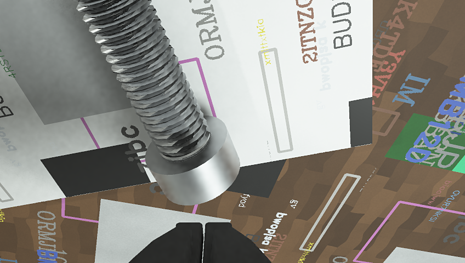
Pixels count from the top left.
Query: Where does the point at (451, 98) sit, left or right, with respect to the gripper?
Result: right
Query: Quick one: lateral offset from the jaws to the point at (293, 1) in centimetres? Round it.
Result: right by 3
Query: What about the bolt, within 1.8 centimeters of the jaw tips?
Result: Nope
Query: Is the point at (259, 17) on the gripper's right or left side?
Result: right
